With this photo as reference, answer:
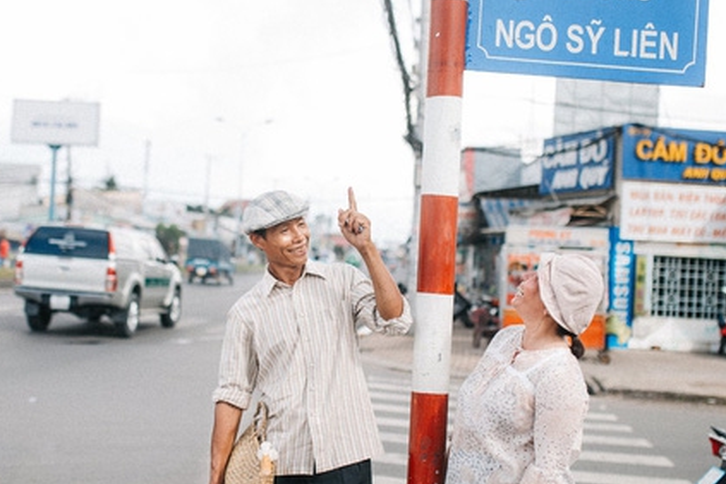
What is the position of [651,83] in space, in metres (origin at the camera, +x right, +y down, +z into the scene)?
(1.04, -0.57, 3.04)

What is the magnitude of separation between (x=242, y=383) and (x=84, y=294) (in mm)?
11928

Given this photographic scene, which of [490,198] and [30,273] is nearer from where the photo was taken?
[30,273]

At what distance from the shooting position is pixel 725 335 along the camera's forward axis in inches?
651

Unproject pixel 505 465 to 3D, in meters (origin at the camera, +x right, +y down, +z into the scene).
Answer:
(0.42, 0.67, 2.46)

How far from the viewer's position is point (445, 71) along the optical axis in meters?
2.70

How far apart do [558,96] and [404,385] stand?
14.3 m

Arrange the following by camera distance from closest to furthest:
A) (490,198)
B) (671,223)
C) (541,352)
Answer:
(541,352), (671,223), (490,198)

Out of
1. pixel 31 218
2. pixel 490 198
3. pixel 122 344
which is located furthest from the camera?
pixel 31 218

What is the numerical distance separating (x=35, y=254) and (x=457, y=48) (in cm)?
1278

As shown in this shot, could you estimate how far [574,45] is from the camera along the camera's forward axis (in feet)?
9.47

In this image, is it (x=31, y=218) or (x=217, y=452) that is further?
(x=31, y=218)

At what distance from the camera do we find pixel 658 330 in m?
17.2

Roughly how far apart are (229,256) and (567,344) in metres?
42.4

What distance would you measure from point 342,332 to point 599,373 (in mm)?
11063

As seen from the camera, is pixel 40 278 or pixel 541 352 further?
pixel 40 278

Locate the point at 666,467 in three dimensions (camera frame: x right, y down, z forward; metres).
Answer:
(2.60, 1.95, 7.23)

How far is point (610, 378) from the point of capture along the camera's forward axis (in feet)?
41.1

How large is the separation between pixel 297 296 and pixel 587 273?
0.93 metres

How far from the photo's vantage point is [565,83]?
22.4 meters

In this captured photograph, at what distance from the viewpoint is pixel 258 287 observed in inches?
111

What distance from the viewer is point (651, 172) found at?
1718cm

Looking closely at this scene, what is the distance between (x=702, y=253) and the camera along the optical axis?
17218 millimetres
